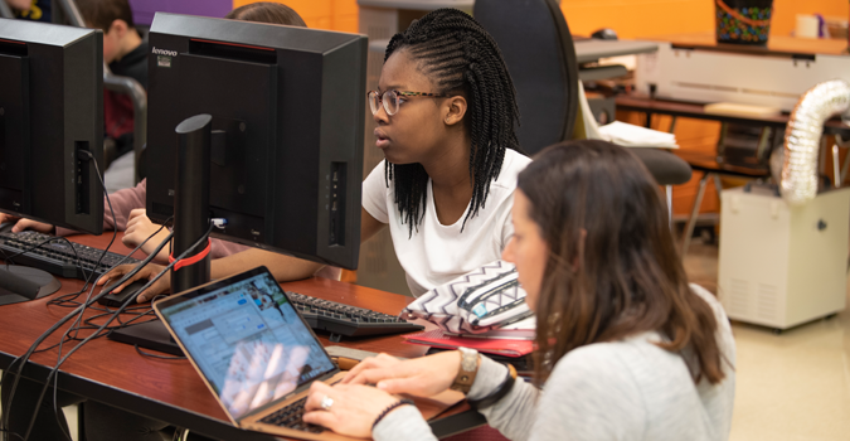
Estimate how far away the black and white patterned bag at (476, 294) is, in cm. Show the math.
Endpoints: (400, 313), (534, 318)
True span ≈ 20.2 cm
Apparent span = √((534 - 400)² + (318 - 313)²) = 134 px
Focal length ≈ 1820 px
Depth = focal length · true span / apparent span = 1820 · 20.2 / 134 = 274.4 cm
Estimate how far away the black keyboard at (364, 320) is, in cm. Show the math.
Endpoints: (289, 297), (424, 328)
True span ≈ 21.6 cm
Apparent span = √((424 - 289)² + (328 - 297)²) = 139 px
Depth = focal length · true span / apparent span = 1820 · 21.6 / 139 = 282.8 cm
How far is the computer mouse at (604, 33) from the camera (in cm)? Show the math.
Endpoints: (590, 35), (617, 36)
True span ≈ 8.1 cm
Apparent span = √((617 - 590)² + (36 - 35)²) = 27 px
Depth = focal length · true span / apparent span = 1820 · 8.1 / 27 = 546.0 cm
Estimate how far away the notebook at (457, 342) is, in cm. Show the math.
Endpoints: (405, 335), (532, 350)
True span ≈ 19.1 cm
Apparent span = √((532 - 405)² + (350 - 335)²) = 128 px
Depth = focal length · true span / apparent span = 1820 · 19.1 / 128 = 271.6 cm
